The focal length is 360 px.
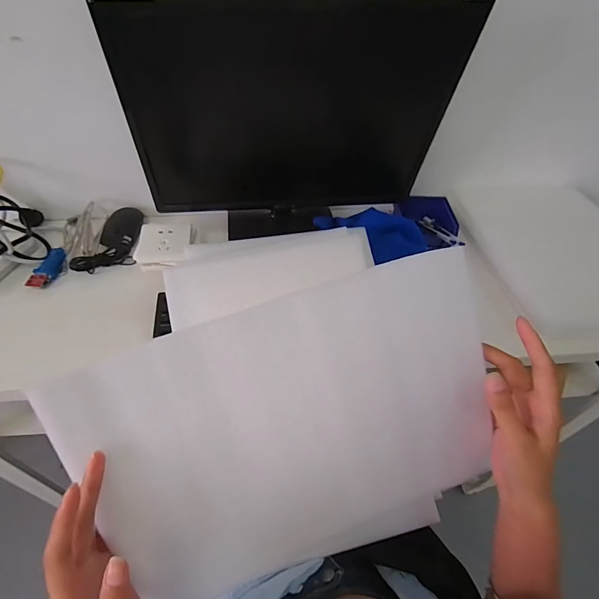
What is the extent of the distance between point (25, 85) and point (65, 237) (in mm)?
257

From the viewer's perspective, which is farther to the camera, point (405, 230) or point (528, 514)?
point (405, 230)

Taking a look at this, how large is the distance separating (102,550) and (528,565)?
1.226ft

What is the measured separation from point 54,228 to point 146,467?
0.584 meters

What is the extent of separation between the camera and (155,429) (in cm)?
27.8

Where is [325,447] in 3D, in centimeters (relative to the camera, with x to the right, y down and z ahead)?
(2.4, 13.7, 32.6)

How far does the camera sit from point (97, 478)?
10.28 inches

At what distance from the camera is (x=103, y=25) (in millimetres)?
491

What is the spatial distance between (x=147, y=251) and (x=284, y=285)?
26.3cm

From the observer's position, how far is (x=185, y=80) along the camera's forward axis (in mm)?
567

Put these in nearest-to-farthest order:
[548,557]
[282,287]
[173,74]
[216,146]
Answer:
[548,557] → [282,287] → [173,74] → [216,146]

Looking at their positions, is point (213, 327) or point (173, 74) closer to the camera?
point (213, 327)

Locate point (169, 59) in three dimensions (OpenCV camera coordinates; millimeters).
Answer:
(-191, -347, 545)

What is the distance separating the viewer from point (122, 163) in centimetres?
73.9

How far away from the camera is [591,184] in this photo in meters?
1.287

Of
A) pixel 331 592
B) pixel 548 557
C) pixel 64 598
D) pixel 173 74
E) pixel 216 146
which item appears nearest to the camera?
pixel 64 598

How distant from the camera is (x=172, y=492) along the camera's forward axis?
11.30 inches

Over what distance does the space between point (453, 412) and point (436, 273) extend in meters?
0.141

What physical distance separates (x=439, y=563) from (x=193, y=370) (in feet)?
1.228

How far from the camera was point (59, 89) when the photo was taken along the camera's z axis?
644mm

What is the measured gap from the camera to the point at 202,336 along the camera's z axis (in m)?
0.295

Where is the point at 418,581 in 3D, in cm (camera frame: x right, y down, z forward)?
(13.2, 31.4, 38.6)

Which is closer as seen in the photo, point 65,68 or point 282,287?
point 282,287
